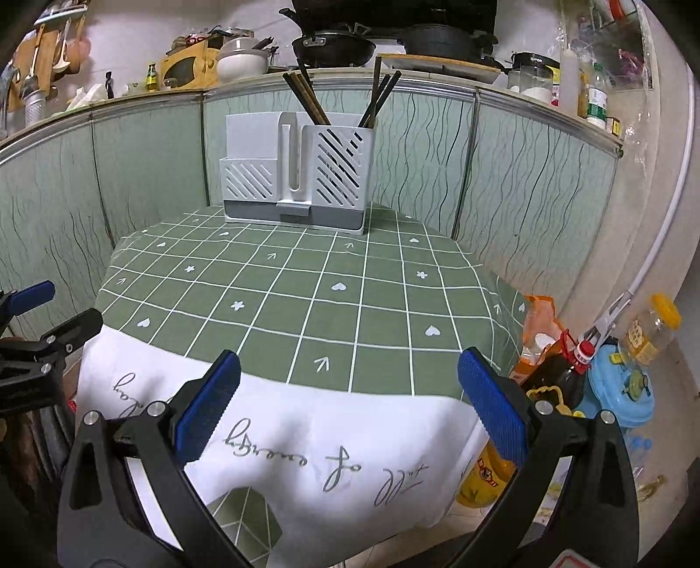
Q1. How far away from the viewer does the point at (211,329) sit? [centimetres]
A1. 22.6 centimetres.

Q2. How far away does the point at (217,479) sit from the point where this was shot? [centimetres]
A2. 11.4 centimetres.

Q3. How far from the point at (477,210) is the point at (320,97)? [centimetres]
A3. 52.0 centimetres.

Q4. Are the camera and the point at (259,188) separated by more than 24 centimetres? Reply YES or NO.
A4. YES.

